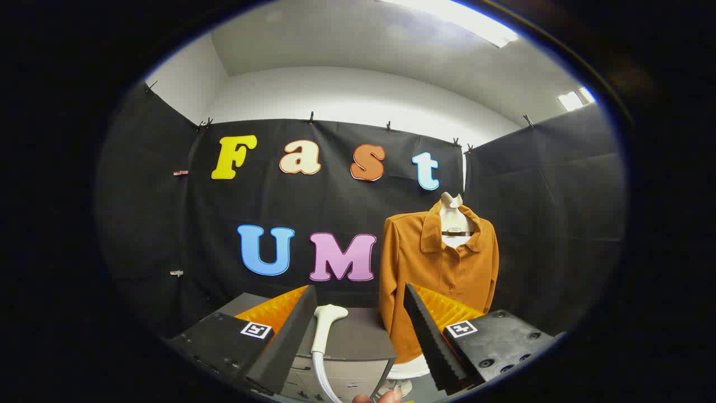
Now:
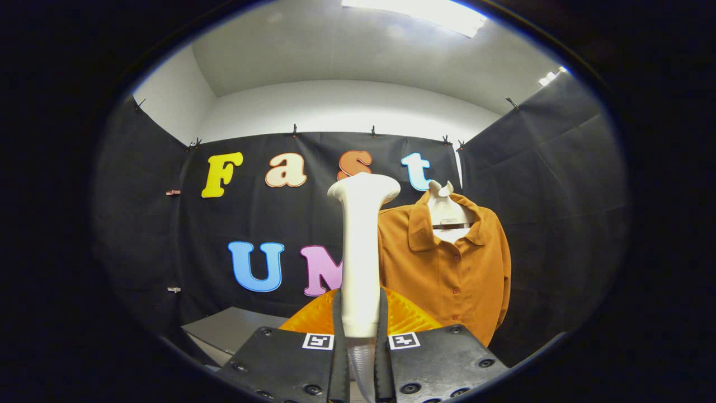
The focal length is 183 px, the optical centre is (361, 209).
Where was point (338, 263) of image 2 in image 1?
[344, 250]
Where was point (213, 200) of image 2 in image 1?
[223, 182]
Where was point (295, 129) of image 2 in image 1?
[312, 116]
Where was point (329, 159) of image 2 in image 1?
[343, 150]
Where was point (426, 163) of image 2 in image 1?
[435, 164]
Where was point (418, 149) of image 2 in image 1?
[429, 149]
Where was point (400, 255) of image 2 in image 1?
[412, 255]
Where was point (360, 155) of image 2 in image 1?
[374, 150]
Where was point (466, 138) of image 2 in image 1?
[475, 143]
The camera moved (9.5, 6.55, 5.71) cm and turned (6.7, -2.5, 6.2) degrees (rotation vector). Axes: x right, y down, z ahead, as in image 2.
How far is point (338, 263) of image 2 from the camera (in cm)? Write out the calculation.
Match in image 1: (344, 250)
Lens distortion: too large to triangulate
Depth by eye ~ 85.9 cm
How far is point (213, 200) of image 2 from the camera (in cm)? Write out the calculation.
Match in image 1: (223, 182)
Lens distortion: too large to triangulate
Depth by eye ~ 76.7 cm
